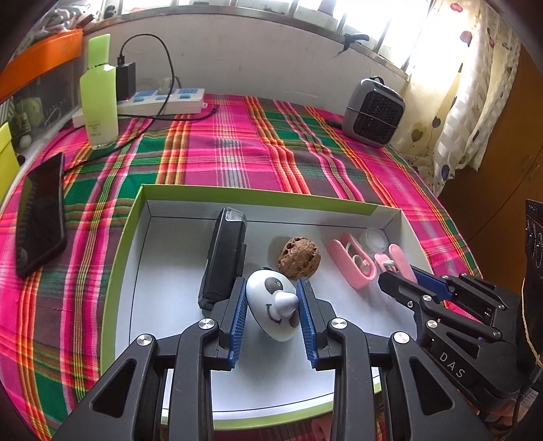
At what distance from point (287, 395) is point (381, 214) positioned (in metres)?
0.181

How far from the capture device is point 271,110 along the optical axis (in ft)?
1.176

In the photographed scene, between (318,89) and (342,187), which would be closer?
(342,187)

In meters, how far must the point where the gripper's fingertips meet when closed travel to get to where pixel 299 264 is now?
0.023

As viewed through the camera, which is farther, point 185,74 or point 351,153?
point 185,74

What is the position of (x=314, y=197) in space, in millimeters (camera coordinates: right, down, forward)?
(34, -26, 162)

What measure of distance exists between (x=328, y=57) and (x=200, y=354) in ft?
2.041

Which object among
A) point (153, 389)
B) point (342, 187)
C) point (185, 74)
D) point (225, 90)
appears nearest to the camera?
point (153, 389)

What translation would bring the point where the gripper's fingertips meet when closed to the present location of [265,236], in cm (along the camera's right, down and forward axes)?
(-0.4, -3.0, 3.8)

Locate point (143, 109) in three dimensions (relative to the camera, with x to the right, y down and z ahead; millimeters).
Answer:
(-202, -190, 242)

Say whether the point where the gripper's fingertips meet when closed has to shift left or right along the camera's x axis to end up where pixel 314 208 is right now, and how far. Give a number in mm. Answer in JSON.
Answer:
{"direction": "right", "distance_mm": 36}

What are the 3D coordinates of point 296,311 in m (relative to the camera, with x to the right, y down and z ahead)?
(0.013, 0.044, 0.106)

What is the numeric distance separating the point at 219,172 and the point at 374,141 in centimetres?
33.0

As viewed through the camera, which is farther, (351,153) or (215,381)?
(351,153)

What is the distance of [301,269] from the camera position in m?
0.135

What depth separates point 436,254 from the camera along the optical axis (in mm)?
215

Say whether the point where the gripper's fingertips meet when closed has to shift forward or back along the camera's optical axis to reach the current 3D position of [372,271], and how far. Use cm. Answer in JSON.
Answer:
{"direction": "forward", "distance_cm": 2.3}

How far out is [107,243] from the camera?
0.129 meters

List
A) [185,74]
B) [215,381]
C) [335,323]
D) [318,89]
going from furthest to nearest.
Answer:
[318,89], [185,74], [215,381], [335,323]

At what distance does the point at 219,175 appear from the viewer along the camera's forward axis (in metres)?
0.201

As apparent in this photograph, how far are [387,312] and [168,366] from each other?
0.167 meters

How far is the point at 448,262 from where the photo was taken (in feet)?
0.711

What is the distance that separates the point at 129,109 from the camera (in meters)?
0.233

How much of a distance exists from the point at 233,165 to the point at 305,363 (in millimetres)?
197

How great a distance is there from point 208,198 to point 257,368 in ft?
0.397

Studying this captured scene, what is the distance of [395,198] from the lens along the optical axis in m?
0.269

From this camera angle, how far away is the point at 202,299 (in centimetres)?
10.8
